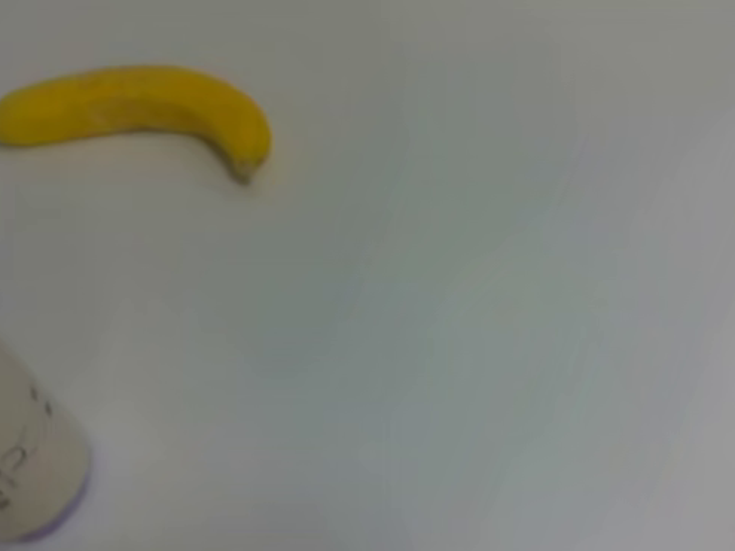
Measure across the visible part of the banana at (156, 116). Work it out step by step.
Real size ≈ 15.6 cm
Opposite edges: (10, 93), (269, 134)
Apparent size = sqrt((269 - 10)^2 + (134 - 93)^2) = 262 px
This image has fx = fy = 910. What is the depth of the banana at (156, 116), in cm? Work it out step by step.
Distance = focal length * real size / apparent size = 910 * 15.6 / 262 = 54.2 cm
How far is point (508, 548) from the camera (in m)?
0.378
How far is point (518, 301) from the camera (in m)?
0.448
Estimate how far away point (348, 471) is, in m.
0.402
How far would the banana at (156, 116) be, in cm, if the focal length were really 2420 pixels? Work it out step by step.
Distance = focal length * real size / apparent size = 2420 * 15.6 / 262 = 144.1 cm
